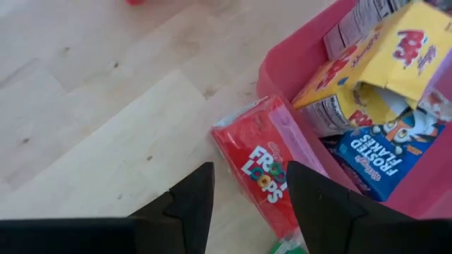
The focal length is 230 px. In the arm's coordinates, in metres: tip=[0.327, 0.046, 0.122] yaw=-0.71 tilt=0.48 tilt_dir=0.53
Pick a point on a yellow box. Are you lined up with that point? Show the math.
Yellow box: at (368, 87)
Going straight down, the gripper lands at: (238, 166)
Error right in the picture ≈ 0.078 m
Error up in the picture ≈ 0.047 m
Picture right, in the arm's axes = (cos(yaw), sin(yaw)) = (cos(-0.71), sin(-0.71)) = (0.758, -0.652)
Picture up, in the arm's axes = (-sin(yaw), cos(yaw)) = (0.652, 0.758)
Move = error right × picture right + error up × picture up = 0.078 × (0.758, -0.652) + 0.047 × (0.652, 0.758) = (0.090, -0.015) m
Goal = tip + move = (0.327, 0.046) + (0.090, -0.015) = (0.417, 0.031) m
Length of the move = √(0.090² + (-0.015)²) = 0.091 m
Lined up (within 0.02 m)? 0.091 ≥ 0.02, so no
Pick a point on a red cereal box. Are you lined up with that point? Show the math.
Red cereal box: at (258, 135)
Going straight down, the gripper lands at: (238, 166)
Error right in the picture ≈ 0.012 m
Error up in the picture ≈ 0.018 m
Picture right, in the arm's axes = (cos(yaw), sin(yaw)) = (cos(-0.71), sin(-0.71)) = (0.758, -0.652)
Picture up, in the arm's axes = (-sin(yaw), cos(yaw)) = (0.652, 0.758)
Move = error right × picture right + error up × picture up = 0.012 × (0.758, -0.652) + 0.018 × (0.652, 0.758) = (0.021, 0.006) m
Goal = tip + move = (0.327, 0.046) + (0.021, 0.006) = (0.348, 0.052) m
Length of the move = √(0.021² + 0.006²) = 0.022 m
Lined up (within 0.02 m)? 0.022 ≥ 0.02, so no
